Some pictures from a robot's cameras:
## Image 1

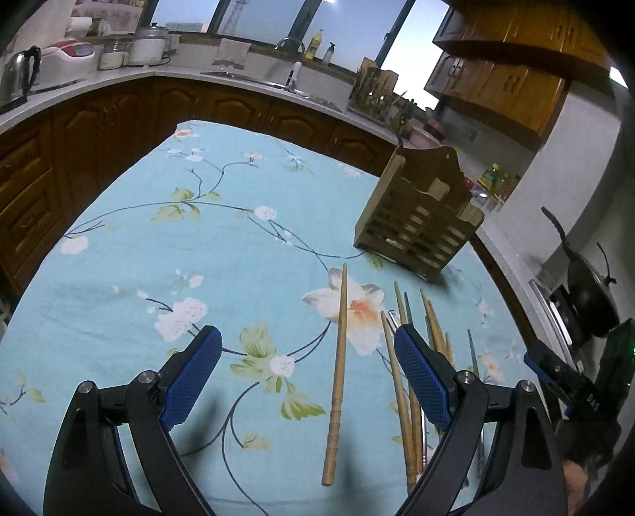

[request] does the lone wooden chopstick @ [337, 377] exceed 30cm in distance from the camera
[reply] no
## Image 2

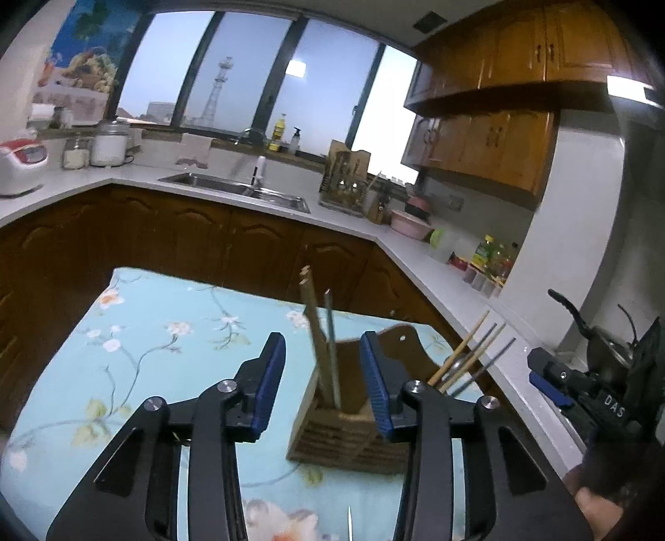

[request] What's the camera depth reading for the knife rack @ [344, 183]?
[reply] The camera is 146.8cm from the knife rack @ [344, 183].
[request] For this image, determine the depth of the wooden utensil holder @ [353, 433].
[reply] About 20.7cm.
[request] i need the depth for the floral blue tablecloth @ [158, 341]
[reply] Depth: 32.5cm.
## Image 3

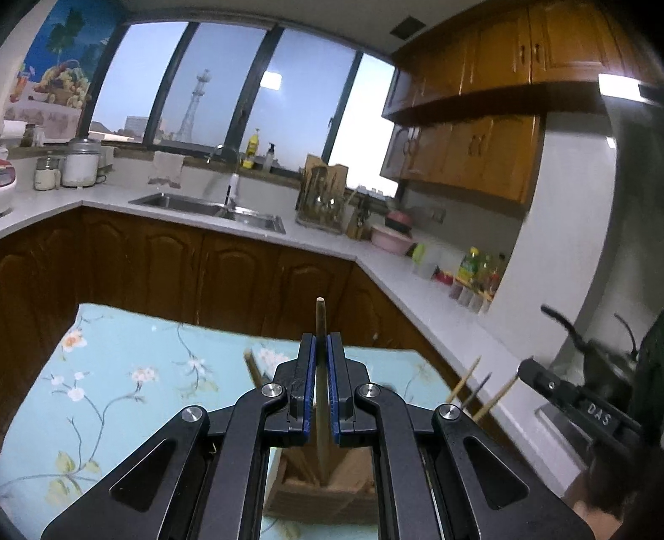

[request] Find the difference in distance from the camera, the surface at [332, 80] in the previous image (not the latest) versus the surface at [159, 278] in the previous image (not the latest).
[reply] It's 86.6cm deeper.
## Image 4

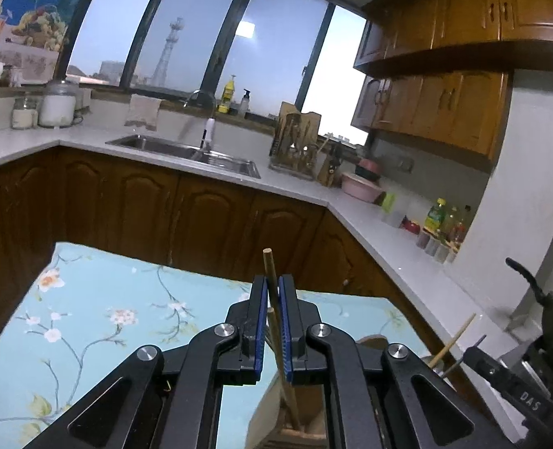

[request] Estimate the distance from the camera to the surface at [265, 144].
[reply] 151.8cm or so.
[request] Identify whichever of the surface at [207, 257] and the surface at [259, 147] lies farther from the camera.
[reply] It would be the surface at [259, 147].
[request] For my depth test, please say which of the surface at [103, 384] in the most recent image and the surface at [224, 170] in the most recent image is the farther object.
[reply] The surface at [224, 170] in the most recent image is further away.
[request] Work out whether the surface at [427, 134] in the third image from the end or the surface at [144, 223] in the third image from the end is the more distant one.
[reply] The surface at [427, 134] in the third image from the end is deeper.
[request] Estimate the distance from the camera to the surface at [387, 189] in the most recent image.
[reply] 149.4cm.
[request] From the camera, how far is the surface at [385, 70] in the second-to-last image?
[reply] Close to 144.6cm.
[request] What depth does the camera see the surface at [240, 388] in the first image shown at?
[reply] Approximately 15.3cm.
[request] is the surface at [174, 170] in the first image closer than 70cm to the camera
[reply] yes
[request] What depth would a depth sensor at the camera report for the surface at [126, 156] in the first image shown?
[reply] Its depth is about 91.3cm.
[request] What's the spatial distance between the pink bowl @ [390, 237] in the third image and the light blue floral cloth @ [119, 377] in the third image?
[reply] Roughly 148.7cm.
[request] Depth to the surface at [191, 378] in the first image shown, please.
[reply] 7.8cm.
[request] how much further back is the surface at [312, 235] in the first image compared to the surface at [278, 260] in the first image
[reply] Close to 5.4cm.
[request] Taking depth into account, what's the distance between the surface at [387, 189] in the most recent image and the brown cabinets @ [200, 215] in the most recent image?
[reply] roughly 114.2cm
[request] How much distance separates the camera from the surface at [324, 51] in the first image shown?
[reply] The camera is 118.2cm from the surface at [324, 51] in the first image shown.
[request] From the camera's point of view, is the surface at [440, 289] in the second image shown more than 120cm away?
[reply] no
